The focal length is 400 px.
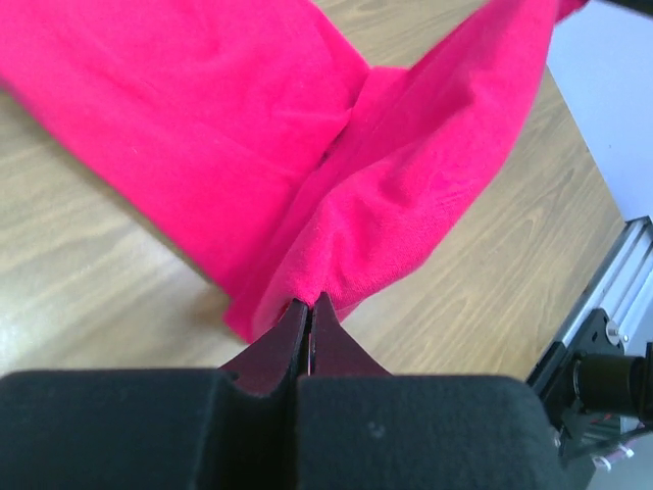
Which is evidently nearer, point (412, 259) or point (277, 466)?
point (277, 466)

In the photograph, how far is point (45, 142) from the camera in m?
0.231

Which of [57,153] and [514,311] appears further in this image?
[514,311]

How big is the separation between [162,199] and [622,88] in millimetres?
583

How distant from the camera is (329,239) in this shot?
149mm

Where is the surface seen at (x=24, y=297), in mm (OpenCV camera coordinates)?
(-164, 26, 213)

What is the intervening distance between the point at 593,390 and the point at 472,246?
0.196m

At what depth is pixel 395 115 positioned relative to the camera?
19.5 centimetres

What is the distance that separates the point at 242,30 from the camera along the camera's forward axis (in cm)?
29.7

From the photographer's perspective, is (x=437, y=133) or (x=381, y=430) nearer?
(x=381, y=430)

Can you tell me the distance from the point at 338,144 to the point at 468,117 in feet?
0.515

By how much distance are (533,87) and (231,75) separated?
20.7cm

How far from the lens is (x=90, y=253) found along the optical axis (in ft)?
0.763

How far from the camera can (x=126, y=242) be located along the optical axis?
24.3 cm

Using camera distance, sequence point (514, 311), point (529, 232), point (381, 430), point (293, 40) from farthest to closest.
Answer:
point (529, 232) > point (514, 311) > point (293, 40) > point (381, 430)

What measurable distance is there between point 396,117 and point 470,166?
0.182 feet

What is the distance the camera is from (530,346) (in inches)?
16.52

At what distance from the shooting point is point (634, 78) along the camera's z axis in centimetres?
50.2

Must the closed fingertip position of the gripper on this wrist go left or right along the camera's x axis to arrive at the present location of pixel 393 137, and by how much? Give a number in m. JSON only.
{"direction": "right", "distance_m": 0.037}

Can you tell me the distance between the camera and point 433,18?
43.4 cm

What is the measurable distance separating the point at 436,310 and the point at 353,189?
233mm

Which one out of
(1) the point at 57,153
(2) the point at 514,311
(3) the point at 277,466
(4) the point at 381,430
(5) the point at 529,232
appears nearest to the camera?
(4) the point at 381,430

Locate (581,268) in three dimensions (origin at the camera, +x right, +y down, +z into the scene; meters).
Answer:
(0.315, 0.024, 0.495)

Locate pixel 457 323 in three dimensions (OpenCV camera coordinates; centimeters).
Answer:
(12.0, 6.8, 37.2)

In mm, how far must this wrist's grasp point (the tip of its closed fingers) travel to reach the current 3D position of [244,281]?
125

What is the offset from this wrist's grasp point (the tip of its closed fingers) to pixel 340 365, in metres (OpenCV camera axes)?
(0.009, 0.005, -0.069)

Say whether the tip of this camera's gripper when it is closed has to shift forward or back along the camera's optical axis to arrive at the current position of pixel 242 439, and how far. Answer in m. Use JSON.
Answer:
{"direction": "back", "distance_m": 0.102}
